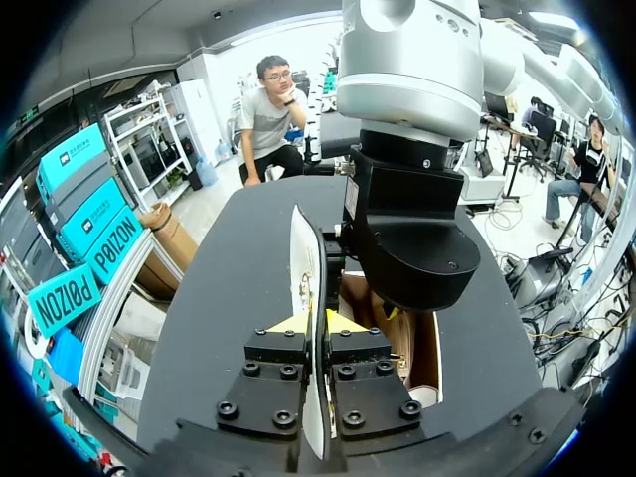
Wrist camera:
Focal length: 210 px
Tell me which of point (286, 153) and point (329, 86) sits nearer to the lens.
Of point (286, 153) and point (329, 86), the shallower in depth is point (286, 153).
How far from the camera would you say point (220, 123) is? Give it in centimetres. No need to be exact.
Measured from the camera, point (220, 123) is 398 cm away.
Need the farther of point (218, 101) and point (346, 354) from the camera.
Of point (218, 101) and point (346, 354), the more distant from the viewpoint is point (218, 101).
checking depth order, point (303, 326) or point (180, 170) nearer the camera?
For point (303, 326) versus point (180, 170), closer to the camera is point (303, 326).
Point (180, 170) to point (303, 326), how far? Give it in centimetres. No need to be exact.
Going straight from point (180, 170) to point (303, 326) covers 412 cm.
Based on this photo, what's the distance between point (346, 354) and point (220, 123)? Give it in centimetres. No need to be exact.
Measured point to point, point (346, 354) and point (220, 123) are 523 cm apart.
